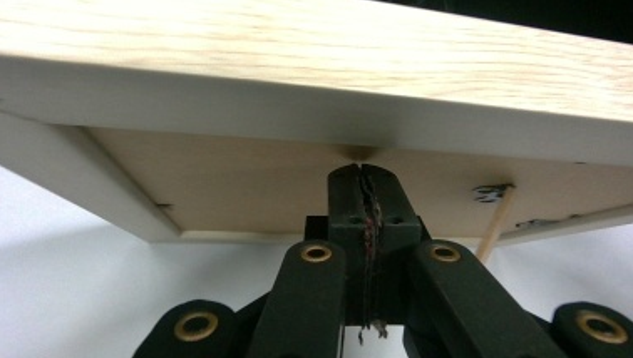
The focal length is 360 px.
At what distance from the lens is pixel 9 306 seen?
0.638 ft

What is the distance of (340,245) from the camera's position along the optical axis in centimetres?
8.1

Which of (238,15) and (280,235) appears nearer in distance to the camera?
(238,15)

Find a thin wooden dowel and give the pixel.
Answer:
(493, 226)

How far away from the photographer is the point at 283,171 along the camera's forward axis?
133 millimetres

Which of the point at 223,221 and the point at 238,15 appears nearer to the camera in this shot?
the point at 238,15

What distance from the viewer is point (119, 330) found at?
0.197 metres

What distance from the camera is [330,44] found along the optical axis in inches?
2.57

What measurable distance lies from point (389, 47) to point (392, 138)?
21 mm

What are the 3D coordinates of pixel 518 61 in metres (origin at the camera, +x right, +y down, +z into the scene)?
(0.042, -0.025, 0.075)

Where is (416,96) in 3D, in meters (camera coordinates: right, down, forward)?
(0.018, -0.015, 0.066)

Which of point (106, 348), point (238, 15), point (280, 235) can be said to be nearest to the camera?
point (238, 15)

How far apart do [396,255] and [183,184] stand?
0.346 feet

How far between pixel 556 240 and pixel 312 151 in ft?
0.913

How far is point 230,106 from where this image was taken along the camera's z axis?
0.223ft

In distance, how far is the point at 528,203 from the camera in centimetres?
18.9

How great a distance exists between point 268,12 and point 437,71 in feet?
0.108

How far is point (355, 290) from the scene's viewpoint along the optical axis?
8.3cm
